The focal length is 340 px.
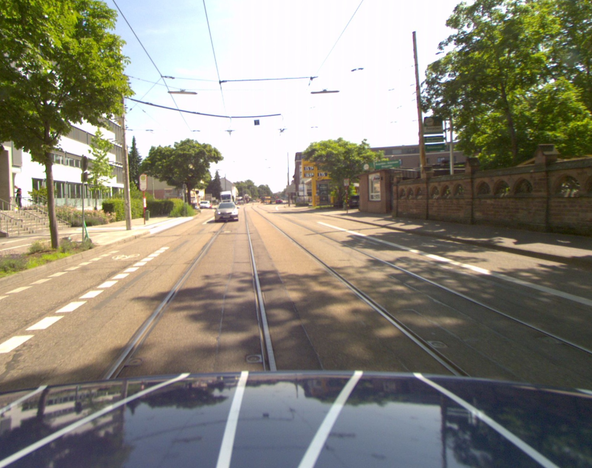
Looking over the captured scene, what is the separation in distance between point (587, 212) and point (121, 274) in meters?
12.9

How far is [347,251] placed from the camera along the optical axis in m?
10.6

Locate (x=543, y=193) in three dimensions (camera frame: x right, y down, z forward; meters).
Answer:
(7.80, -1.37, 12.19)

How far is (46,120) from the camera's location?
8283mm

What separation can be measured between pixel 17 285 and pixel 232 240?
7.26 meters

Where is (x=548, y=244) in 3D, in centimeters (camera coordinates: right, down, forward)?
(713, 23, 1110)

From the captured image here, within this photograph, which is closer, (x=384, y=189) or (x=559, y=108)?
(x=559, y=108)

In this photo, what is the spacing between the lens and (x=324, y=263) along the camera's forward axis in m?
8.82

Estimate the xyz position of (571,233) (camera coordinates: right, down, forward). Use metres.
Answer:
(7.96, -0.09, 11.43)

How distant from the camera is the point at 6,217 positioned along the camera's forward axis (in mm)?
16521

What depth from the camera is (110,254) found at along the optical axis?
11232 millimetres

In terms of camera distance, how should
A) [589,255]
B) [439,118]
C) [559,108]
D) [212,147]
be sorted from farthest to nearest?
[212,147] > [439,118] > [559,108] > [589,255]

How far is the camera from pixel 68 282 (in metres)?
7.06

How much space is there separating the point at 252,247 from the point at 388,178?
57.1 feet

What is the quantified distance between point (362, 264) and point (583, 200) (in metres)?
7.15

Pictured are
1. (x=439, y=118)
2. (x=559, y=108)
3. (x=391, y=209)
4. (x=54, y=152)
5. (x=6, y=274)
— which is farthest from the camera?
(x=391, y=209)

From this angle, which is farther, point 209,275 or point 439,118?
point 439,118

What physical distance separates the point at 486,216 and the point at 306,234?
723 centimetres

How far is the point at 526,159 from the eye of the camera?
16076 mm

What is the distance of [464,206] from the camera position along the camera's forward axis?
52.8 feet

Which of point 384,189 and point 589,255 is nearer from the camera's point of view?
point 589,255

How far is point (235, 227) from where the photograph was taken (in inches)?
758

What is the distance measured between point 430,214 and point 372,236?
6.08m
